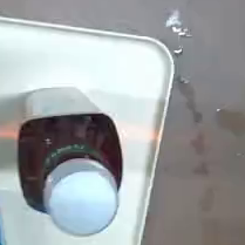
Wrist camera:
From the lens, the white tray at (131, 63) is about 480 mm away.
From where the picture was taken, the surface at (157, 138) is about 500 mm away.
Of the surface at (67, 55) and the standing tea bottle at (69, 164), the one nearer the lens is the standing tea bottle at (69, 164).
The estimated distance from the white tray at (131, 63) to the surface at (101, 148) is 205 mm.
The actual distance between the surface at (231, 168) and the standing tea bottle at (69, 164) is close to 316 mm.
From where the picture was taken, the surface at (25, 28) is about 451 mm away.
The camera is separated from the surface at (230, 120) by 515 mm.
